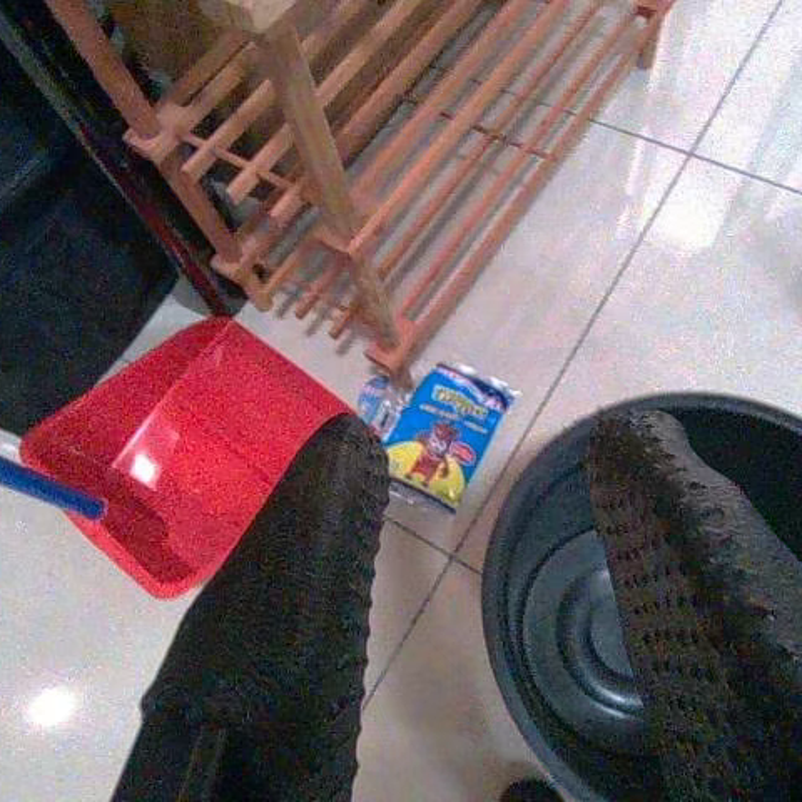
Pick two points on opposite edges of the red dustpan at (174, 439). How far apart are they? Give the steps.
Physical span ≈ 28.0 cm
Edges: (90, 538), (261, 339)
Span in pixels = √((261 − 90)² + (538 − 339)²) = 262 px
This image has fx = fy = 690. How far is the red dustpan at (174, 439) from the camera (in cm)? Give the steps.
Distance from the camera = focal length × physical span / span in pixels = 690 × 28.0 / 262 = 73.7 cm
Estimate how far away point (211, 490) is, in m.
0.736
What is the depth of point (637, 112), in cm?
87.1
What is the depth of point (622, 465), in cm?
9.2
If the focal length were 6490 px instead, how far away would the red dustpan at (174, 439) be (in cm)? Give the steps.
Distance from the camera = focal length × physical span / span in pixels = 6490 × 28.0 / 262 = 693.6 cm
